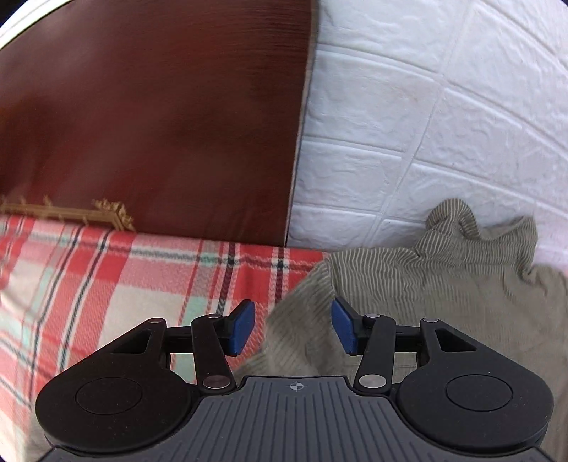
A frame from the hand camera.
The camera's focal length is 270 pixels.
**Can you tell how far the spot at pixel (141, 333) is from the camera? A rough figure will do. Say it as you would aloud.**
three inches

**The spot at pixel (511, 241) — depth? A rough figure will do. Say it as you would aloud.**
ten inches

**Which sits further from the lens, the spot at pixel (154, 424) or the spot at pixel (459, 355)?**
the spot at pixel (459, 355)

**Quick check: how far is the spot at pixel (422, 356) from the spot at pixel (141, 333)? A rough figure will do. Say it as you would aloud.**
four inches

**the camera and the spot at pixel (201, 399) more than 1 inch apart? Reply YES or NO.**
YES

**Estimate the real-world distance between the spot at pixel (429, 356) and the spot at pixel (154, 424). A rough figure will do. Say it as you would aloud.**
three inches

